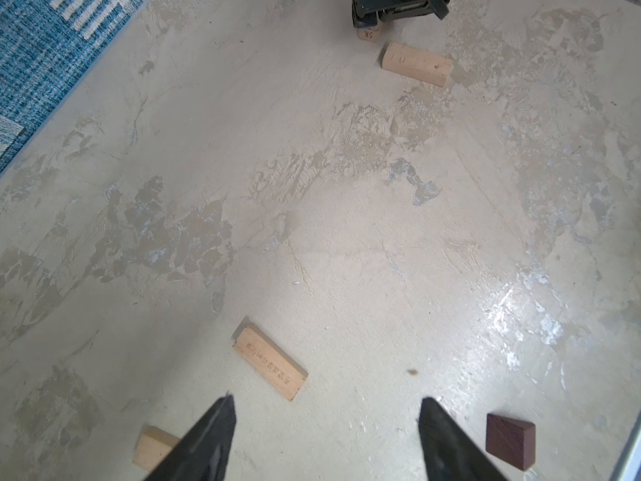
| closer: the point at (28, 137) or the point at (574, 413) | the point at (574, 413) |
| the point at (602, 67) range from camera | 11in |
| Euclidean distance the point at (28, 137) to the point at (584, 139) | 28in |
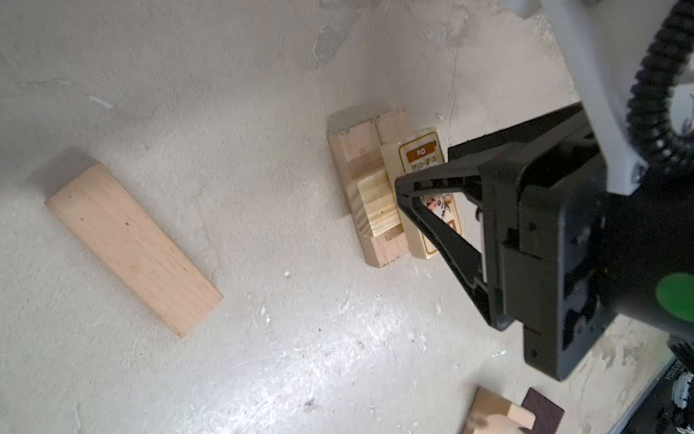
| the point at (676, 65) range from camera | 4in |
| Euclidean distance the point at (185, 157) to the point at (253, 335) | 4in |
